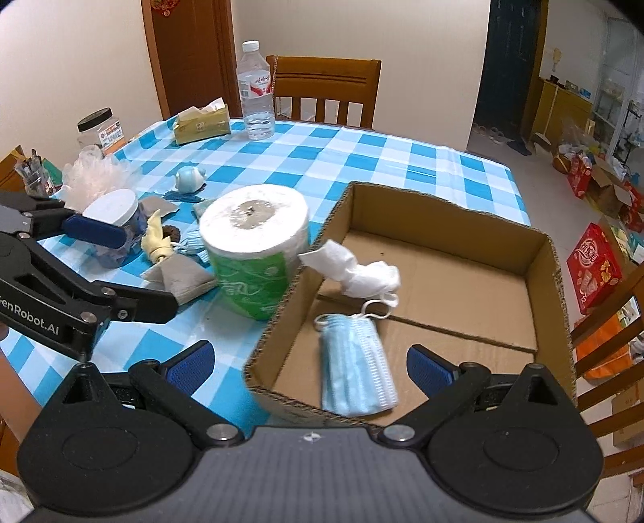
Estimate depth: the grey pouch seen at (179, 277). No need to be exact.

About 31 centimetres

the yellowish toy seen at (157, 241) or the checked table seen at (362, 157) nearer to camera

The yellowish toy

What distance separates the crumpled white cloth seen at (358, 273) from the camera? No need to be exact.

About 25 centimetres

At what distance from the camera does the white-lidded jar seen at (114, 211) appear? No need to be exact.

About 33 centimetres

The folded blue face mask seen at (358, 370) and the cardboard box seen at (442, 209): how much farther off is the second one? No need to be exact.

About 9 centimetres

